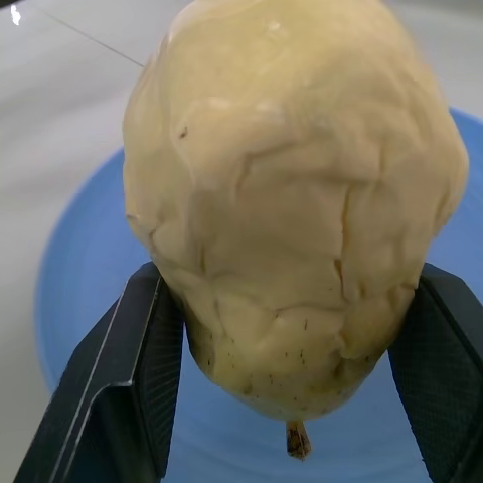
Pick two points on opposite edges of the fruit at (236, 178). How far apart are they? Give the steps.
Real size: about 5.7 cm
Opposite edges: (124, 122), (421, 270)
Size in the image = sqrt((421 - 124)^2 + (270 - 122)^2) = 332 px
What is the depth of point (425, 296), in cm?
7.1
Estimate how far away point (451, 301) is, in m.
0.068
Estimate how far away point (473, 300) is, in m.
0.070
